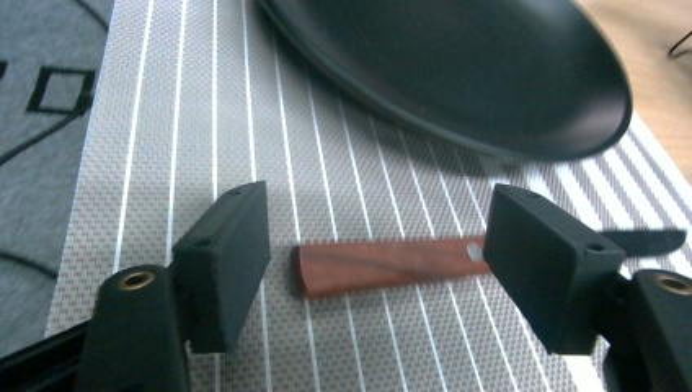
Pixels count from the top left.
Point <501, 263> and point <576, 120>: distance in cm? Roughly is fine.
Around 12 centimetres.
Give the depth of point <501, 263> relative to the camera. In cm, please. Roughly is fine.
9 centimetres or so.
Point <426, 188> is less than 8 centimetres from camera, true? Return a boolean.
false
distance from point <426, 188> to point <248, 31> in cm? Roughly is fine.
roughly 11 centimetres
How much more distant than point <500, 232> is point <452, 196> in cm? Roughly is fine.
That's about 6 centimetres.
